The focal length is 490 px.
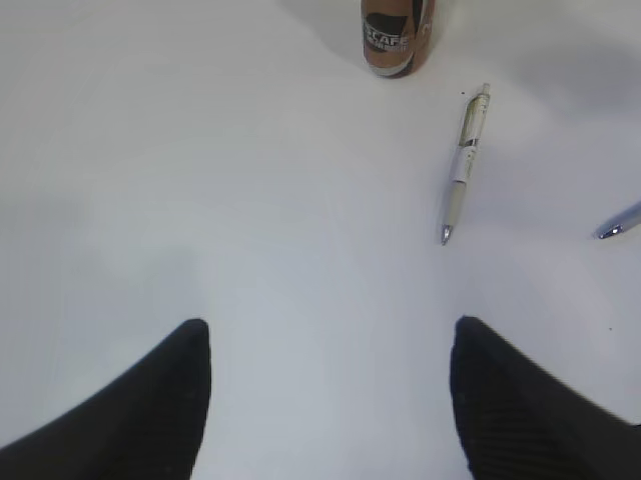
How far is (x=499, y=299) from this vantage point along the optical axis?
0.389m

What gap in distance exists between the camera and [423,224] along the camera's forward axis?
1.347 ft

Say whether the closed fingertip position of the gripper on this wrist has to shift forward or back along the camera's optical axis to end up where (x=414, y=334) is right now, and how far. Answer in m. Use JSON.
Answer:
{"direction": "forward", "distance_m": 0.269}

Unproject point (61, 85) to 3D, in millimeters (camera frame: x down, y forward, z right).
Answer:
(-136, 486, -254)

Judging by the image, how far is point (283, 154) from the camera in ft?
1.446

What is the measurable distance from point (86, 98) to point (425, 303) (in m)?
0.370

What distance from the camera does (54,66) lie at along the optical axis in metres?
0.493

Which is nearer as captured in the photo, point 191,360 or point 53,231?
point 191,360

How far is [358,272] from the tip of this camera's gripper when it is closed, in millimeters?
288

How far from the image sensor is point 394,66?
423mm

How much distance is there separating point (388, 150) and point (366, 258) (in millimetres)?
98

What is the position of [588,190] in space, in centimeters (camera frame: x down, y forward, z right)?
(-2.7, 40.2, 21.7)

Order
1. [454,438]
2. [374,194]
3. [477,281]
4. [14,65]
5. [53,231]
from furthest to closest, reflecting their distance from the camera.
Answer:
[14,65] > [53,231] > [374,194] > [477,281] > [454,438]

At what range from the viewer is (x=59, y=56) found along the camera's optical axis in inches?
19.48

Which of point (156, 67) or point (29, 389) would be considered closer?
point (29, 389)

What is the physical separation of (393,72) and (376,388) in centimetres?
26.6

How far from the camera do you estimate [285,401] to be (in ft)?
1.277

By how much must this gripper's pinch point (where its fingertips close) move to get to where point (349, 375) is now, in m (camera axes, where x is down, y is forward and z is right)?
(0.088, 0.267, 0.020)

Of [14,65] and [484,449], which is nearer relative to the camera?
[484,449]

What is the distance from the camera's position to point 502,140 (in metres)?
0.421

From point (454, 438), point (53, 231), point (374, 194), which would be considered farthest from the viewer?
point (53, 231)

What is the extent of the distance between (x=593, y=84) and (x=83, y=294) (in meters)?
0.474

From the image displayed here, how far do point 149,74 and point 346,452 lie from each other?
14.99 inches

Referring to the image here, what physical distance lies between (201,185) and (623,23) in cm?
39.8

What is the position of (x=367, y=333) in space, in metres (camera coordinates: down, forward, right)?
(0.088, 0.394, 0.037)

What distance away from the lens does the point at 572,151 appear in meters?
0.412

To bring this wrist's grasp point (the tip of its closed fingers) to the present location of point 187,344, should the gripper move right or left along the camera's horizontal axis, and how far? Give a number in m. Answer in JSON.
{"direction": "left", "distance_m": 0.030}
